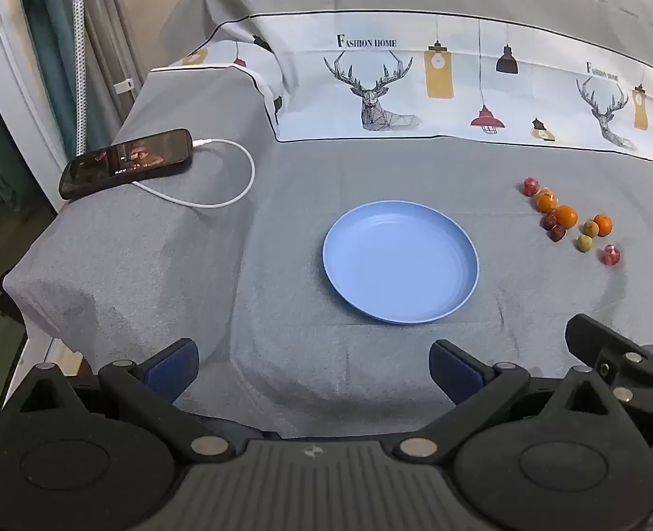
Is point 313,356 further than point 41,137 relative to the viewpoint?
No

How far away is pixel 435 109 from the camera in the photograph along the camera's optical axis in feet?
2.213

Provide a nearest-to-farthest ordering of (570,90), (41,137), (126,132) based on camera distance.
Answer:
(126,132) → (570,90) → (41,137)

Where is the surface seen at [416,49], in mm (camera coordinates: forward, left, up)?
(638, -194, 455)

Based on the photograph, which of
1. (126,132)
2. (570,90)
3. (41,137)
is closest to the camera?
(126,132)

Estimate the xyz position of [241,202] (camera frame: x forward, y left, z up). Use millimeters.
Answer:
(455, 112, 83)

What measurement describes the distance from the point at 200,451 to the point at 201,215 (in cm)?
32.8

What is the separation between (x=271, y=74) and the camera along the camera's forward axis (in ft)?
2.008

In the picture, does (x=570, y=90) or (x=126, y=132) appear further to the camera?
(x=570, y=90)

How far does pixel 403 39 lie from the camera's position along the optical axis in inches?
24.76

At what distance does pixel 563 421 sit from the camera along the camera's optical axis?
61 millimetres

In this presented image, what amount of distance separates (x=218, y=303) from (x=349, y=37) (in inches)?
23.72

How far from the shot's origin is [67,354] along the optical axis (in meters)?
0.870

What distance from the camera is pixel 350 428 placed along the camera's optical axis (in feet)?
1.169

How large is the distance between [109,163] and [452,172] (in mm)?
524

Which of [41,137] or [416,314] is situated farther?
[41,137]

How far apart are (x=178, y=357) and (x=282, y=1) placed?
29.08 inches

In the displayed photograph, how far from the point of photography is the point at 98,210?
0.307 m

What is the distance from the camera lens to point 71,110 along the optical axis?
2.265ft

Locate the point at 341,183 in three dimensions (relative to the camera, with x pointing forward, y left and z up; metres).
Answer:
(0.566, -0.024, 0.133)

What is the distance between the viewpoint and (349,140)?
0.647 m

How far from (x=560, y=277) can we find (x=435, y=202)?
224 millimetres

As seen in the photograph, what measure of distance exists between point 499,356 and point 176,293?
34.5 centimetres
